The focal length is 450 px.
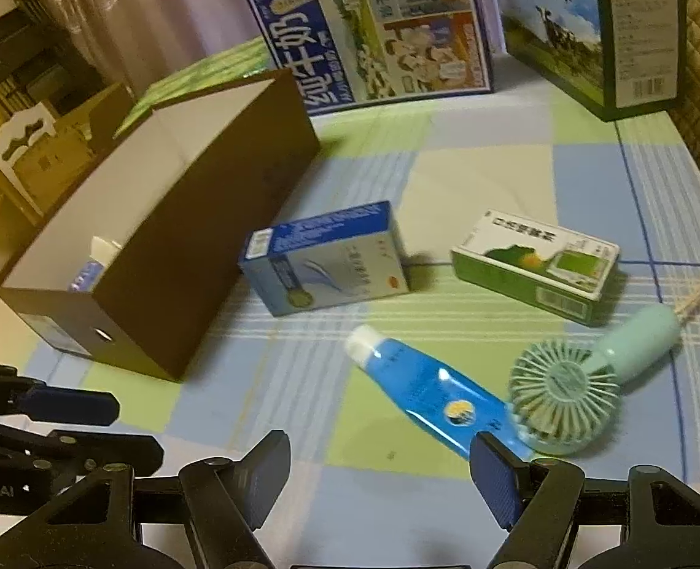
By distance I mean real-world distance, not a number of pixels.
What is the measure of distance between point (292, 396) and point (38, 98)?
194.7 cm

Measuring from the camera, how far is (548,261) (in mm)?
300

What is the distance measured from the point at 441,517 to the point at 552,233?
21.4cm

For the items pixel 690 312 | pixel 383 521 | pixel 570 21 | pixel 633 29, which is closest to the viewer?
pixel 383 521

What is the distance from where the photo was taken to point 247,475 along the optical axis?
9.7cm

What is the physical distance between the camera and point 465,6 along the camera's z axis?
18.36 inches

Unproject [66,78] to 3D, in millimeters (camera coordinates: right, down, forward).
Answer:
(-1283, -954, 1641)

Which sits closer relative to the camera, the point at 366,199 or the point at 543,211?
the point at 543,211

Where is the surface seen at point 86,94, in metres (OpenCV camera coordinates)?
(-1.221, -0.901, 1.746)

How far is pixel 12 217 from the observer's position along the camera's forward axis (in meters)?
1.365

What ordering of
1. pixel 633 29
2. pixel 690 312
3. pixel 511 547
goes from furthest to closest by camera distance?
pixel 633 29 → pixel 690 312 → pixel 511 547

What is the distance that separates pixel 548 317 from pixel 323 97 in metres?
0.464

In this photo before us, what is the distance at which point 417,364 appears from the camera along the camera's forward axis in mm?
292

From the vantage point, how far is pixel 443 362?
1.016 feet

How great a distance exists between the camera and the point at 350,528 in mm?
246

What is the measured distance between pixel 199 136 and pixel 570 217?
0.504m

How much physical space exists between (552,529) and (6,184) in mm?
1744

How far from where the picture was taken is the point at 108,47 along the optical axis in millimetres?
1629

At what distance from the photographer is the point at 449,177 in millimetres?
450

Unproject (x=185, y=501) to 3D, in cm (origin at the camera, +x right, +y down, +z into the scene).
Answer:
(-3.3, 4.1, 7.8)

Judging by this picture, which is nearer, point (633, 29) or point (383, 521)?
point (383, 521)

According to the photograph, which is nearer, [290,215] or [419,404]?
[419,404]

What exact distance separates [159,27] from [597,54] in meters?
1.719
